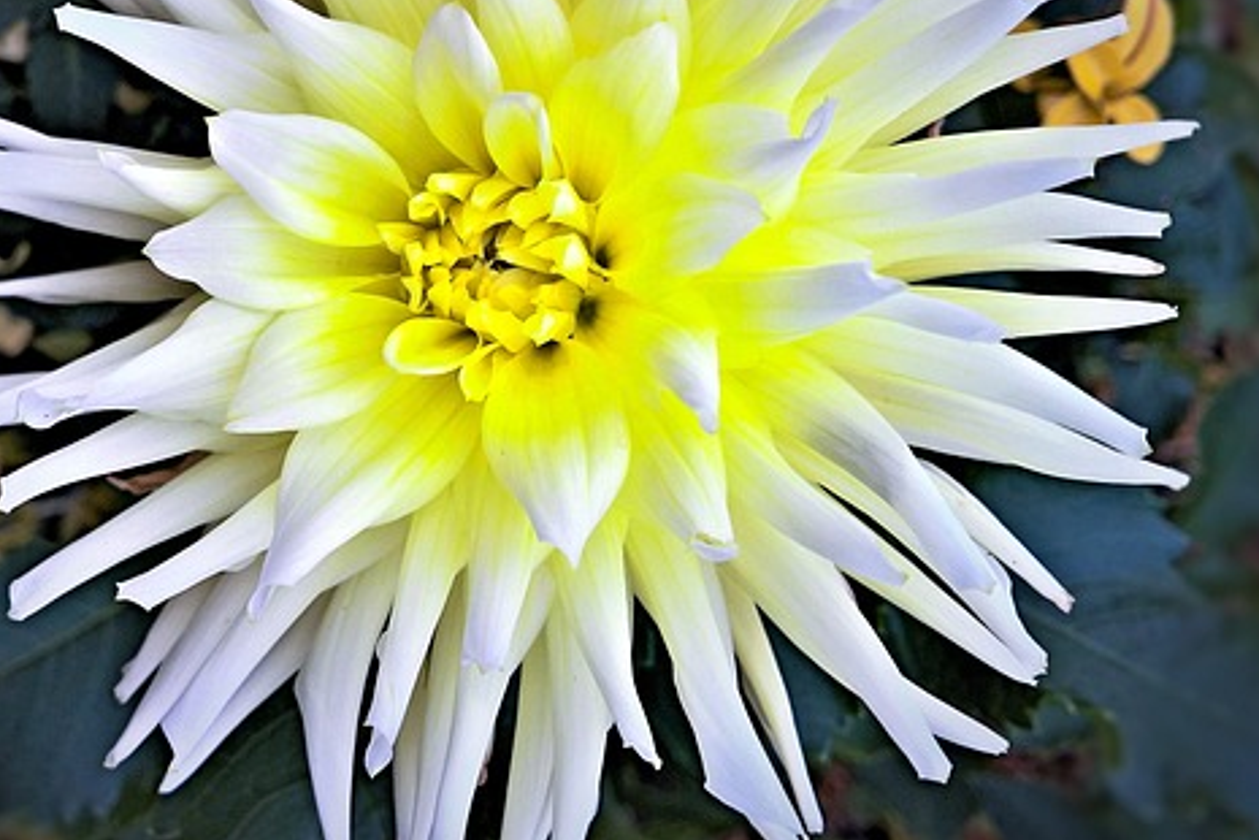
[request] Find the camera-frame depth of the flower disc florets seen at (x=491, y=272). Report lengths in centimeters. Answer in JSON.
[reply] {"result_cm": 34.4}
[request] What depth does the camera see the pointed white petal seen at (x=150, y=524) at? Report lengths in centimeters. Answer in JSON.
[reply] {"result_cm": 35.3}
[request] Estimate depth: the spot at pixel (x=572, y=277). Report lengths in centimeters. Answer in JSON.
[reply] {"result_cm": 34.2}
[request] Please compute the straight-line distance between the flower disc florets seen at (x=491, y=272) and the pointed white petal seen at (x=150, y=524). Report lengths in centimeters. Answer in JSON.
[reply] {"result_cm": 6.0}
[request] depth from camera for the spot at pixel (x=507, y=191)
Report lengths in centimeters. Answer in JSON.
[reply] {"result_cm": 34.4}
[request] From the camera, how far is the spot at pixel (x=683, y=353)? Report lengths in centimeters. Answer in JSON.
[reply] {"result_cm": 32.4}
